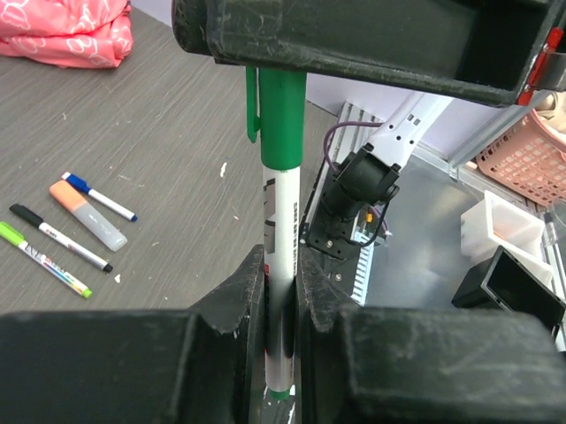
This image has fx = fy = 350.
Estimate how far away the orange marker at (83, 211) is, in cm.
44.9
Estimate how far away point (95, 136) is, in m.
0.51
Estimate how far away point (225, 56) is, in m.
0.06
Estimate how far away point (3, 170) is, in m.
0.44
